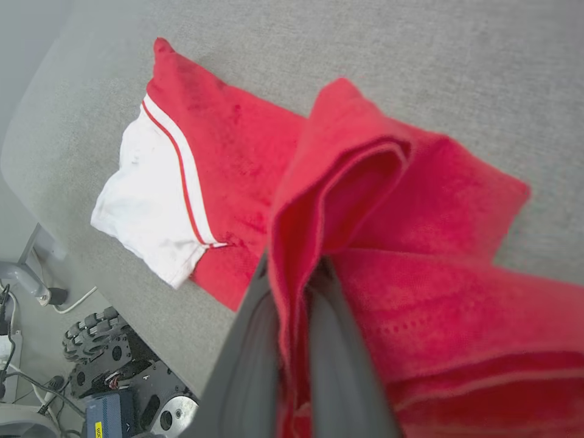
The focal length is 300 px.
Prompt: how much deeper in the frame is point (45, 322) than point (388, 95)
A) 14.9in B) 26.9in C) 8.3in D) 48.3in
Response: B

Prompt: Which is nearer in depth, point (82, 323) or point (199, 288)?
A) point (82, 323) B) point (199, 288)
Response: B

Prompt: distance camera point (193, 365)
A) 4.6in B) 9.2in C) 2.3in D) 18.3in
Response: B

Prompt: I need to know if point (577, 124) is closer than 3in to the camera.
A) No B) Yes
Response: A

Prompt: In this picture, how far from the camera is point (239, 151)?
A) 1.9in B) 5.3in C) 8.8in D) 3.1in
Response: C

